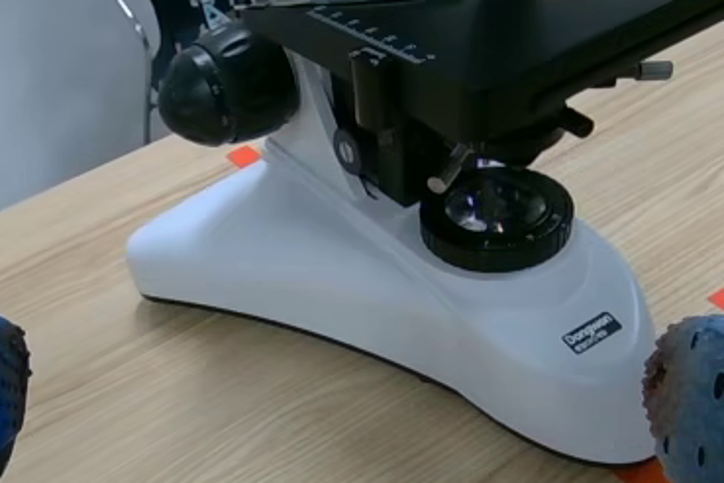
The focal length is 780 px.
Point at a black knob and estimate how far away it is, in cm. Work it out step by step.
Location: (226, 89)
Opposite edges: (161, 118), (286, 61)
Apparent span = sqrt((286 - 161)^2 + (118 - 61)^2) = 137 px
Physical span: about 6.3 cm
Distance from the camera = focal length * physical span / apparent span = 780 * 6.3 / 137 = 35.9 cm
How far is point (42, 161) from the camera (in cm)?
149.5
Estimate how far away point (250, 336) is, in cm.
42.7
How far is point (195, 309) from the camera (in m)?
0.45
